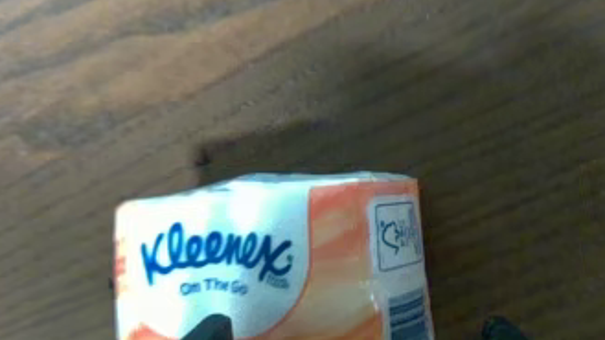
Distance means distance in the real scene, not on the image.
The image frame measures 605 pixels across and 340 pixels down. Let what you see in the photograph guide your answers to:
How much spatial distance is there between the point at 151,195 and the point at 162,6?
0.04m

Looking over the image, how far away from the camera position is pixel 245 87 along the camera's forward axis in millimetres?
134

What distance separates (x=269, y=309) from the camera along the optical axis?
0.10m

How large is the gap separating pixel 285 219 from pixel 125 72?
7.3 centimetres

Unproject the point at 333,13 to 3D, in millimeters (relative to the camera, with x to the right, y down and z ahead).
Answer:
(7, -34, 126)

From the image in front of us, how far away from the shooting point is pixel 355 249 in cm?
9.4

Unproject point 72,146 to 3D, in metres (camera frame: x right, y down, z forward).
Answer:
(-0.056, -0.006, 0.152)

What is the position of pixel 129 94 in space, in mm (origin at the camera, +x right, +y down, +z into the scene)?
(-41, -18, 146)

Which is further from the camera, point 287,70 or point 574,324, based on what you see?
point 287,70

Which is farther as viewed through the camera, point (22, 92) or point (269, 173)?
point (22, 92)

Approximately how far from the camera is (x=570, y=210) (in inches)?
4.17

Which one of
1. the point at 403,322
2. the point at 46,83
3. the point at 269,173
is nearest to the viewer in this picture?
the point at 403,322

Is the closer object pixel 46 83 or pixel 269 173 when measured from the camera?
pixel 269 173

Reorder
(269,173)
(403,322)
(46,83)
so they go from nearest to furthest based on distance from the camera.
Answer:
(403,322)
(269,173)
(46,83)

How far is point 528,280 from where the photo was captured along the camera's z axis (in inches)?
4.26

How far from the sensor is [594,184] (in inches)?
4.11

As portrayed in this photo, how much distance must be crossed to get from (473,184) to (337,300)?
0.125 ft

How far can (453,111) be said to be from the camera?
0.378 ft

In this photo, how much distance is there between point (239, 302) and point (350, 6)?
0.07 m

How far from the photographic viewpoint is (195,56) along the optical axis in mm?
140

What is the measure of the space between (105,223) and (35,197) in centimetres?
2.3

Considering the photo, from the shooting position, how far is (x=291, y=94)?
129mm

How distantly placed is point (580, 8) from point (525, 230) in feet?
0.14
